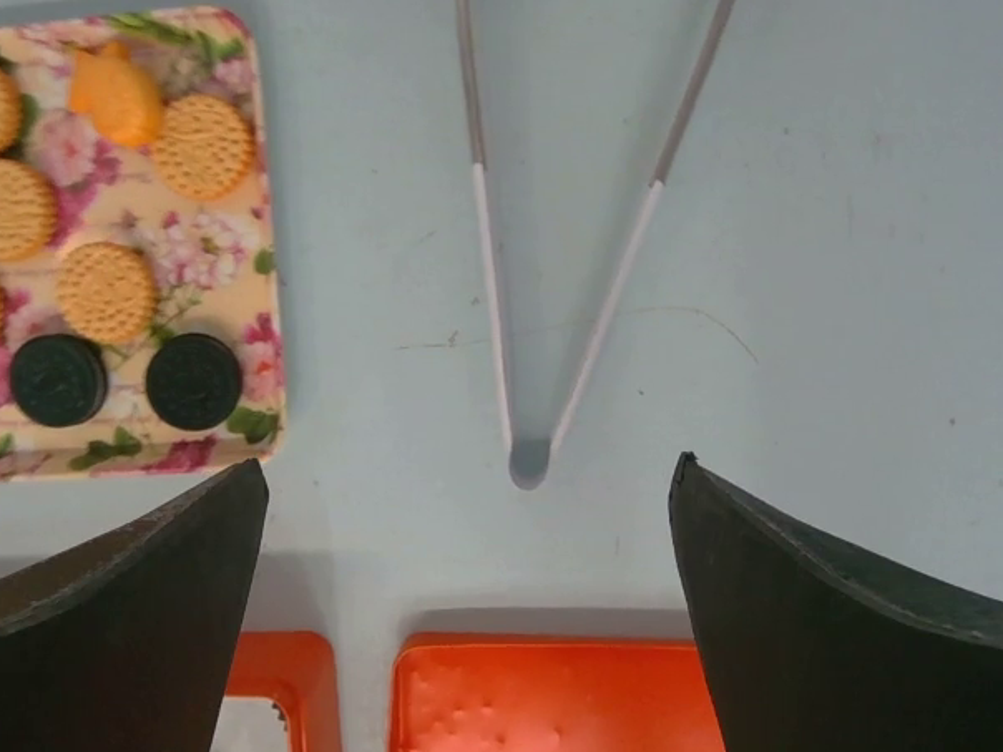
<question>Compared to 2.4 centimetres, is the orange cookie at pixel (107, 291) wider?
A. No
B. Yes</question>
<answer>B</answer>
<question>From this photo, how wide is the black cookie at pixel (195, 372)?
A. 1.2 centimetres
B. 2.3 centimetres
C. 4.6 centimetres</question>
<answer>C</answer>
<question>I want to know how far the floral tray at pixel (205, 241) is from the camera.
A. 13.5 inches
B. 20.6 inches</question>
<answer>A</answer>
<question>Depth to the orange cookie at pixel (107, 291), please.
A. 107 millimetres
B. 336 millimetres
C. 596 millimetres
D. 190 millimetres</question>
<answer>B</answer>
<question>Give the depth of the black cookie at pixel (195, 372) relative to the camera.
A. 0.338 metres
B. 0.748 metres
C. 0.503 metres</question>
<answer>A</answer>
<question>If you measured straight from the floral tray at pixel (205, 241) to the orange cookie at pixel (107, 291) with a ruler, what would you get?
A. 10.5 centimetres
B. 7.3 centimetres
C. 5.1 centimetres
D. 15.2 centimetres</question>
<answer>C</answer>
